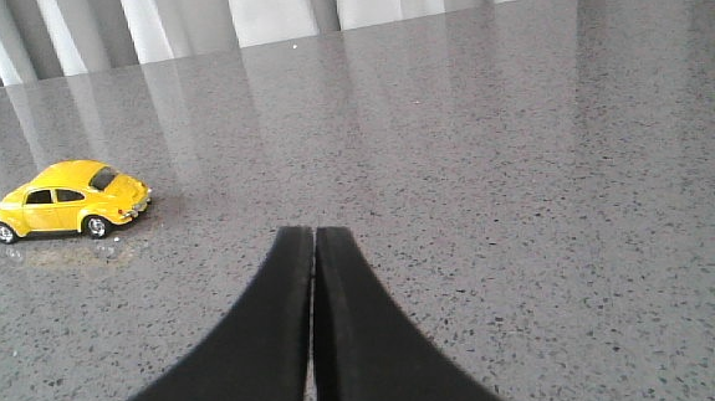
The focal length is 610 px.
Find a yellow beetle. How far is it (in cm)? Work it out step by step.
Location: (83, 196)
Endpoints: (66, 162), (70, 230)
Apparent size = √((70 − 66)² + (230 − 162)²) = 68 px
True size ≈ 4.6 cm
Distance from the camera = focal length × true size ÷ apparent size = 610 × 4.6 ÷ 68 = 41.3 cm
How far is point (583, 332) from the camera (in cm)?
24.3
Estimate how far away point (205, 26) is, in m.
0.785
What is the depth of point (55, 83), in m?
0.762
